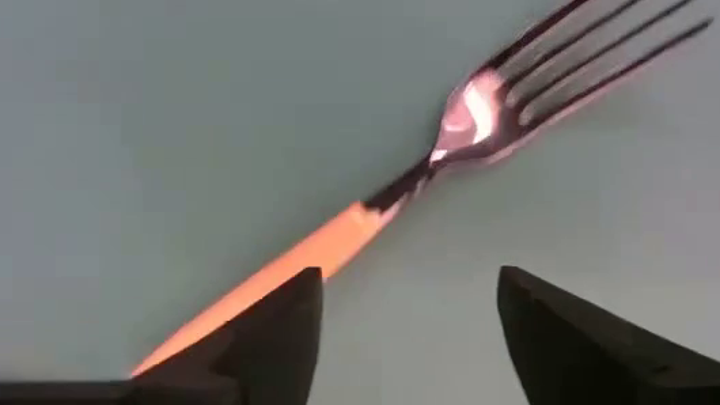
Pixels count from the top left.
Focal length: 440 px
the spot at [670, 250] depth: 0.13m
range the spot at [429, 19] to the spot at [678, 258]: 0.10m
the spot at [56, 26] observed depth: 0.12m
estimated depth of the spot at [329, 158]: 0.13m
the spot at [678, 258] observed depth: 0.13m
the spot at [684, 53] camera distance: 0.11m
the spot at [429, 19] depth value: 0.11m
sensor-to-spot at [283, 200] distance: 0.14m
